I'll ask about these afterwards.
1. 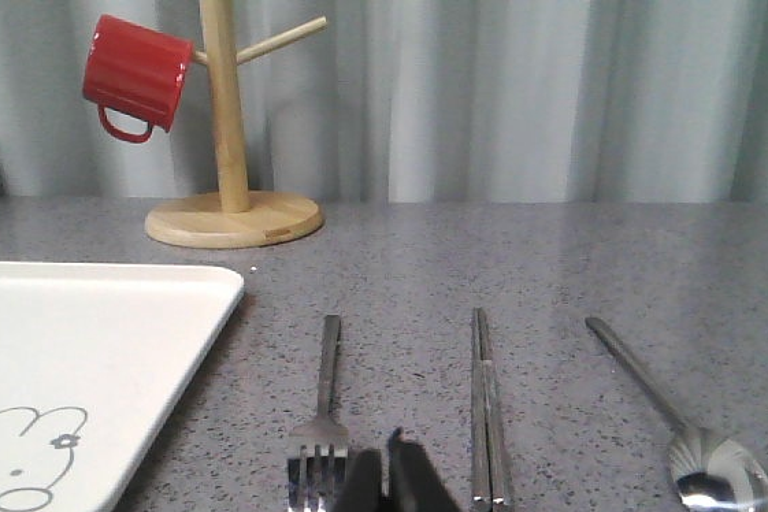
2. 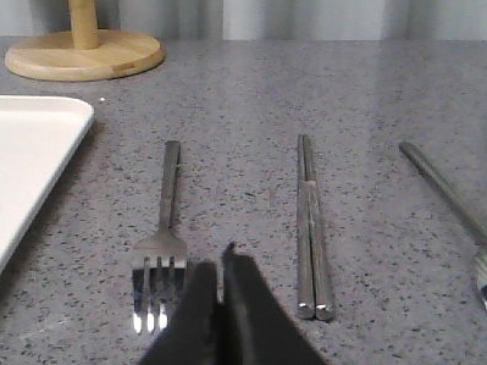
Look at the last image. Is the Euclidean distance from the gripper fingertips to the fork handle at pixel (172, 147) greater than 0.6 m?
no
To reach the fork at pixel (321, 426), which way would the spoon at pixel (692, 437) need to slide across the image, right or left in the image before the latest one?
left
